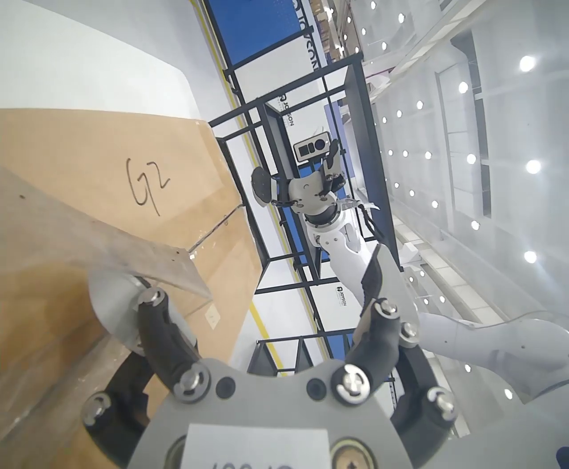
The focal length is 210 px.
**Give me the range from the camera to pixel (59, 280). (Unit: centimetres)**
Pixel (59, 280) sits about 9.8cm away.

**Please tell me the depth of pixel (231, 290) as seen from the camera. (Unit: centimetres)**
Somewhere near 25.0cm.

**Give me the difference in range between pixel (335, 164) and pixel (112, 315), the first being farther. (Unit: centimetres)**
Something like 19.8cm.

**distance pixel (231, 290) and pixel (335, 164)
(Unit: centimetres)**
Looks like 20.6cm.

**I want to know how far pixel (311, 138) is from the camera. (Unit: centimetres)**
Around 36.8cm.

